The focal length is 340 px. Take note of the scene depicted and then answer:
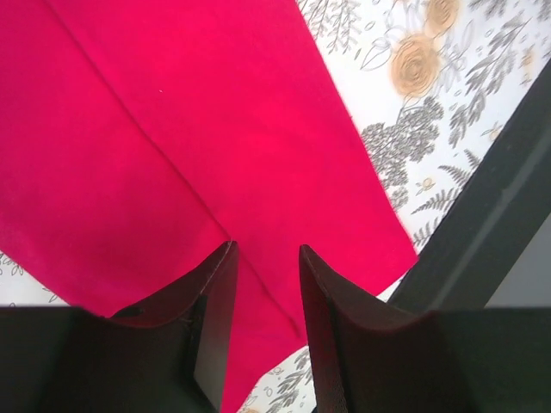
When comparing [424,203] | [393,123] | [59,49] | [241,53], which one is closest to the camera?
[59,49]

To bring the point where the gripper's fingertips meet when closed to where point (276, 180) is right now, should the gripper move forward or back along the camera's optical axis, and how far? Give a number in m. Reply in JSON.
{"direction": "forward", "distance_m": 0.077}

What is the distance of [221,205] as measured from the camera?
21.8cm

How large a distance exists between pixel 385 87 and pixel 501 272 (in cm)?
24.4

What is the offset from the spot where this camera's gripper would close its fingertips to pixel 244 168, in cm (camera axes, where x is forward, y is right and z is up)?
(6.7, -1.4, 4.4)

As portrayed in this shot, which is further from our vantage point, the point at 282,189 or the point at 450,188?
the point at 450,188

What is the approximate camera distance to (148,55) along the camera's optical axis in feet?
0.580

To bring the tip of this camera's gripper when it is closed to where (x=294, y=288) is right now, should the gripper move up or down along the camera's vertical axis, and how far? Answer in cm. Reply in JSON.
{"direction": "down", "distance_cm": 4.2}

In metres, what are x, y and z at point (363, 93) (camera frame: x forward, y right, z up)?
(0.232, 0.066, 0.080)

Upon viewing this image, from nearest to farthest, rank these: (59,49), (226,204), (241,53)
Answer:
1. (59,49)
2. (241,53)
3. (226,204)

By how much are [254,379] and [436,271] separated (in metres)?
0.189

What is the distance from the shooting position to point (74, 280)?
20.2 centimetres

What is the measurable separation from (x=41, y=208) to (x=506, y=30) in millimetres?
344

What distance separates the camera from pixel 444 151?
10.66 inches

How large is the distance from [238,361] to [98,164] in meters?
0.177

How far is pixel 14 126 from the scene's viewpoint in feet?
0.556

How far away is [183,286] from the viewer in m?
0.093

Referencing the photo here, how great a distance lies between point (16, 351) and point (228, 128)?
7.23 inches

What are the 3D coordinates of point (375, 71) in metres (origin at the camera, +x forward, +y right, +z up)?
(0.230, 0.073, 0.094)

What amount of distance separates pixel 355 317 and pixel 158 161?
16.2 cm

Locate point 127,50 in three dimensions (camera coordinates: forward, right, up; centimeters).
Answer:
(17.3, -7.3, 8.3)

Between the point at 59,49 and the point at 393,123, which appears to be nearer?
the point at 59,49

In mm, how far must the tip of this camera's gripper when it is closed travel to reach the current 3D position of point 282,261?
99

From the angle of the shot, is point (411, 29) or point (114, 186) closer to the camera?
point (114, 186)

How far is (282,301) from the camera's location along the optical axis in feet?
0.843

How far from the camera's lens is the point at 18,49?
0.524 feet

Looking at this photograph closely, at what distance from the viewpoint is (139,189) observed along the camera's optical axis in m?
0.200
